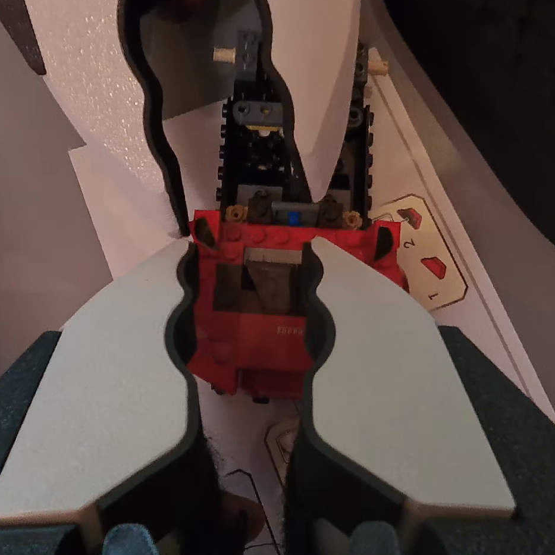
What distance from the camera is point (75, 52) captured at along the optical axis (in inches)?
4.60

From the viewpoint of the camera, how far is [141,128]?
125 millimetres

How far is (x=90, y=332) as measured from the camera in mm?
91

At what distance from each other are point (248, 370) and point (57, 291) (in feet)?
0.268

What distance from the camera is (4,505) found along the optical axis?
0.062 meters

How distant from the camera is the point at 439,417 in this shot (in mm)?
77

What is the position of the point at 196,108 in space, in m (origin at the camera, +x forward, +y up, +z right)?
(0.188, 0.067, -0.033)

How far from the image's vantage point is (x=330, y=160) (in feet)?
0.461

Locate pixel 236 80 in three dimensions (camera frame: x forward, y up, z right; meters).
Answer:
(0.182, 0.075, -0.016)

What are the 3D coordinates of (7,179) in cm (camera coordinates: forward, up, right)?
(17.9, 3.8, -10.4)

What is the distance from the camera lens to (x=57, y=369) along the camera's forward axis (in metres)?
0.083

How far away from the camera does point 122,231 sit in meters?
0.178

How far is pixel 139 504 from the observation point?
0.066 meters
